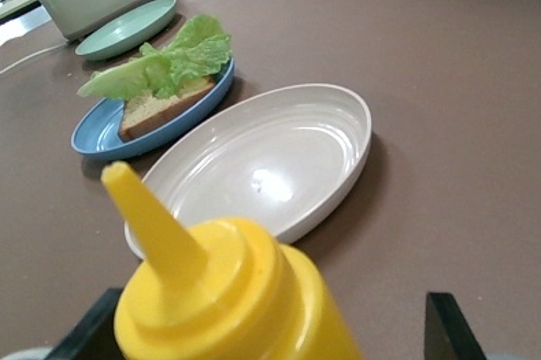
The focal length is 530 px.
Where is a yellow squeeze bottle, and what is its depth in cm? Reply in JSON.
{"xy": [236, 340], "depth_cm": 10.7}
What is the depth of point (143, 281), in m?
0.113
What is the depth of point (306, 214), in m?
0.311
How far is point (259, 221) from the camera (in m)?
0.362
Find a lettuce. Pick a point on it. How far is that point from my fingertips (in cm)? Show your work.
Where the fingertips would meet: at (285, 306), depth ≈ 16.4 cm
Lettuce: at (199, 49), depth ≈ 58.8 cm
Forward = object depth − fingertip depth = 58.8 − 16.4 = 42.4 cm
Right of the fingertips ≈ -12.3 cm
Down from the fingertips ≈ -13.0 cm
Distance = √(forward² + right² + down²) = √(42.4² + (-12.3)² + (-13.0)²) = 46.0 cm
